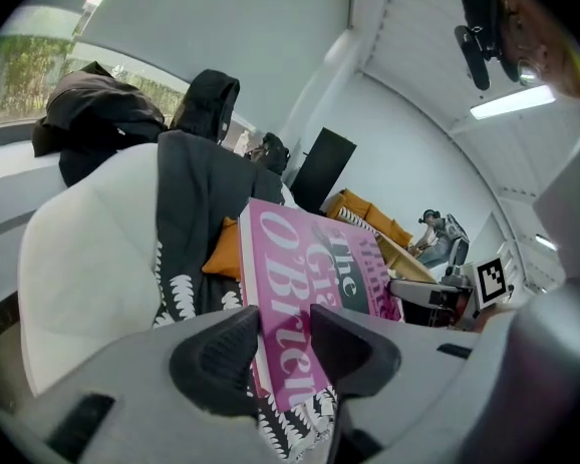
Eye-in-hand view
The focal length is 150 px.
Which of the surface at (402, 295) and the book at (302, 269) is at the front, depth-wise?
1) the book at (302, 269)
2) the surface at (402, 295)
1) the book at (302, 269)
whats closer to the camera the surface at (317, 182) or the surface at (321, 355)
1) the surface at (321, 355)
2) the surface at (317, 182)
1) the surface at (321, 355)
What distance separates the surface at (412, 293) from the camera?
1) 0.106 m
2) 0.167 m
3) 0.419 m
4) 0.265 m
2) 0.167 m
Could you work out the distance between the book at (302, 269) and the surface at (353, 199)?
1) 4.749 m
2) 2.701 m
2) 2.701 m
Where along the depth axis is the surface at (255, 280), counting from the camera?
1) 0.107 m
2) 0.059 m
1) 0.107 m
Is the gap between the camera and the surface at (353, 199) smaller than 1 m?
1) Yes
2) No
2) No
